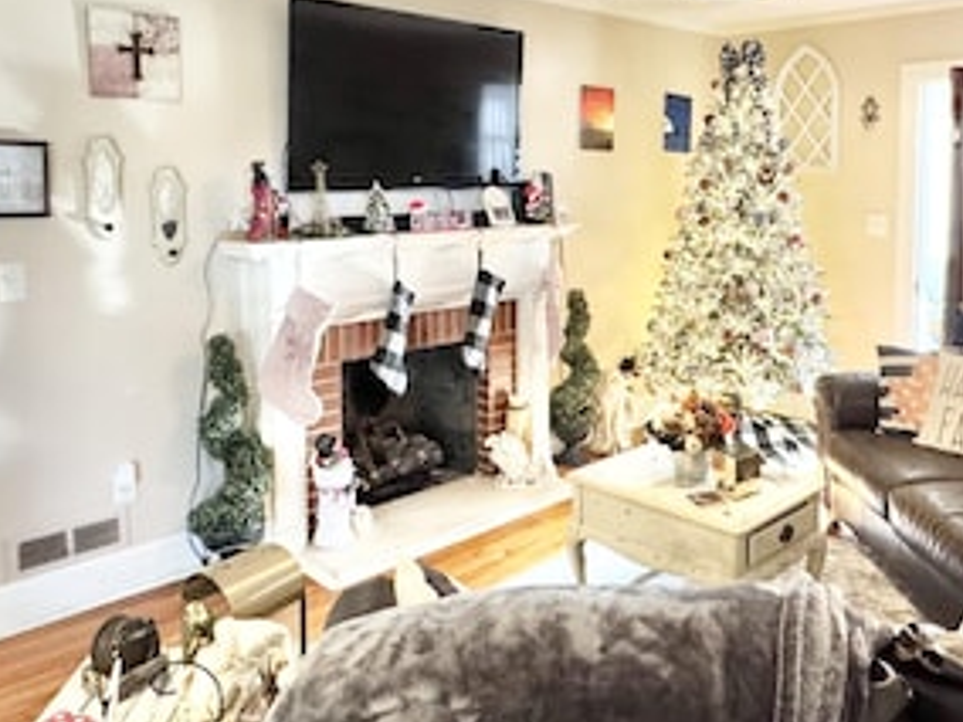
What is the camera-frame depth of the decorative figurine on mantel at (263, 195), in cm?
328.1
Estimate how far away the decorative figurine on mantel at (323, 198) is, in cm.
343.0
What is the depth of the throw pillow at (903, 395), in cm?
346.9
